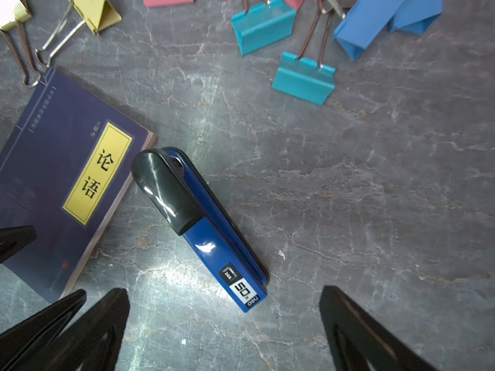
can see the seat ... 0
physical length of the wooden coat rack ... not in frame
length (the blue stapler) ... 14 cm
